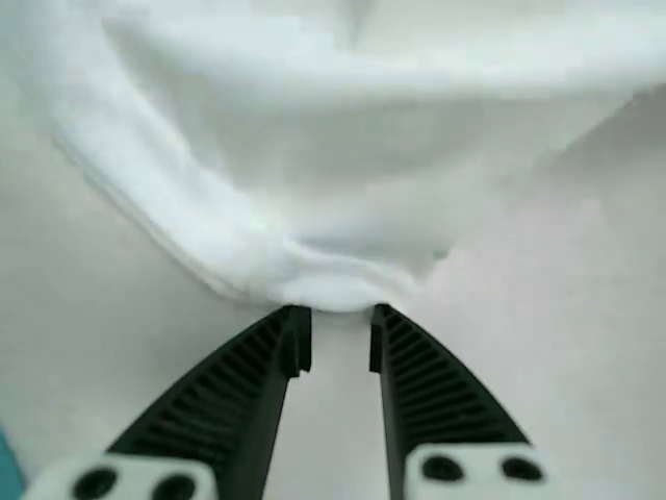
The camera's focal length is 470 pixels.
Question: the camera and the surface at <24, 46> more than 79 mm apart?
Answer: Yes.

Question: How far is the surface at <281, 209> from me, looking through this camera? Roughly is fine.
Answer: About 142 mm.

Question: Give me the range from the camera to the surface at <146, 243>. Roughly is fine.
Answer: About 125 mm.

Question: Looking from the camera, how much further away is the surface at <453, 348> than the surface at <568, 57>? Roughly is fine.
Answer: About 27 mm.

Question: is the surface at <51, 442> closer than 100 mm to the camera
Answer: No.

Question: Range to the surface at <329, 376>? Roughly is fine.
Answer: About 140 mm.

